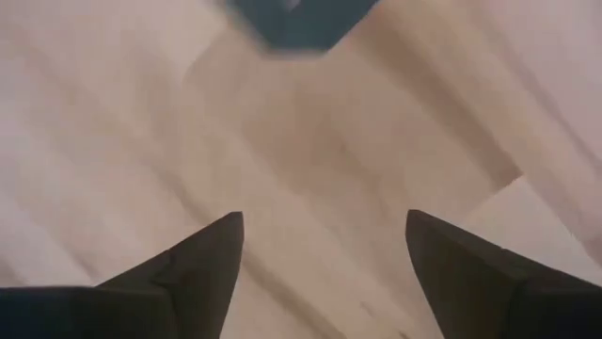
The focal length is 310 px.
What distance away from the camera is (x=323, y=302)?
0.602 ft

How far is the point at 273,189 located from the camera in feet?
0.557

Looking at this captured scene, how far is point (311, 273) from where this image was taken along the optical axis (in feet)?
0.589

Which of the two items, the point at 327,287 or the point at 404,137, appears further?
the point at 327,287

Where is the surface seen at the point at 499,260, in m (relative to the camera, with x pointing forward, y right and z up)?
(0.069, 0.046, -0.020)

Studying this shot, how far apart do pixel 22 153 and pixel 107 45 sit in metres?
0.089

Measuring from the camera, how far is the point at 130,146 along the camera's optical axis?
17.4 cm

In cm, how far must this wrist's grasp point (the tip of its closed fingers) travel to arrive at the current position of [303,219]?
6.4

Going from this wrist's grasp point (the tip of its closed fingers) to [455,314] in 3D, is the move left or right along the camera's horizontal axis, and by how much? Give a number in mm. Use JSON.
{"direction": "right", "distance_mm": 31}

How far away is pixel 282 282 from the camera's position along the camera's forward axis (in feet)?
0.600

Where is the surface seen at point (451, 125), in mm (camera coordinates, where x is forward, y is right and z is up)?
(151, 76, 23)

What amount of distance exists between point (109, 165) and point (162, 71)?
65mm

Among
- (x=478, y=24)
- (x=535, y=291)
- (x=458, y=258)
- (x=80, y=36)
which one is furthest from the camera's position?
(x=80, y=36)

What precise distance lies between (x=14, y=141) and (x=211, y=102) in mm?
127

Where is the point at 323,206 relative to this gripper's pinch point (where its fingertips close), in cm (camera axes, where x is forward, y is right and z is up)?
(6.0, 0.3, -0.1)

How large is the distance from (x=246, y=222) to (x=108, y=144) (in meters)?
0.092

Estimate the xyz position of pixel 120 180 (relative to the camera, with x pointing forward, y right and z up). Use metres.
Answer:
(0.180, -0.105, -0.005)

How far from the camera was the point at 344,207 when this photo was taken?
168 mm

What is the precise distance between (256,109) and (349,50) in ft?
0.182

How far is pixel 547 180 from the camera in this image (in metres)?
0.152

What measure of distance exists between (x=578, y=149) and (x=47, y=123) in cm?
28.5

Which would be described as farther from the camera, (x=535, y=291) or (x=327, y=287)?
(x=327, y=287)

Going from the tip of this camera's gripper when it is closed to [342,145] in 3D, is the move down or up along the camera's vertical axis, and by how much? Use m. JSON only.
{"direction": "up", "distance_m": 0.032}

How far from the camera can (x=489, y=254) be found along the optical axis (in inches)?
2.82

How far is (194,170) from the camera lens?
6.80 inches

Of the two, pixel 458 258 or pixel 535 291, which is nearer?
pixel 535 291

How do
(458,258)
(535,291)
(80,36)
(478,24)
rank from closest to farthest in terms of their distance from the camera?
1. (535,291)
2. (458,258)
3. (478,24)
4. (80,36)
